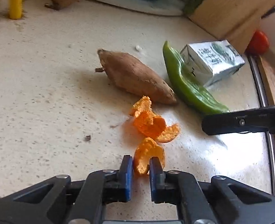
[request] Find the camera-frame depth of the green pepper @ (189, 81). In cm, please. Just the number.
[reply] 24.4
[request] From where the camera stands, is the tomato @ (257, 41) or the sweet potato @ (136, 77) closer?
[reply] sweet potato
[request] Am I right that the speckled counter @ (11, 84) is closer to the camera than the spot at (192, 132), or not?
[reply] yes
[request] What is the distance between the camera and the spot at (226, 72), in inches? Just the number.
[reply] 11.6
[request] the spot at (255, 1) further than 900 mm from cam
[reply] no
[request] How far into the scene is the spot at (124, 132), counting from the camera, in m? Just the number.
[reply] 0.191
